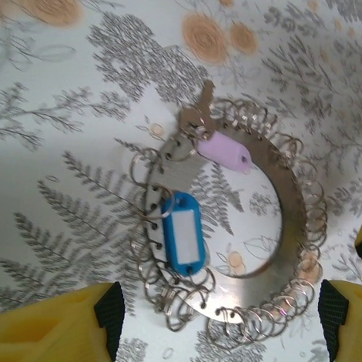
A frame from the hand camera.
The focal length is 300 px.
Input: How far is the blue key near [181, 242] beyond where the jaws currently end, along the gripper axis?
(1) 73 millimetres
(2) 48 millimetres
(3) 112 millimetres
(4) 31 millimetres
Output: (1)
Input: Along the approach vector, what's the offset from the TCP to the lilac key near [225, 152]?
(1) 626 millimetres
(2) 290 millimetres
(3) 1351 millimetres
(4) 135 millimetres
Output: (4)
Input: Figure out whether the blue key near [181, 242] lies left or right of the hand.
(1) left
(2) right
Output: (1)
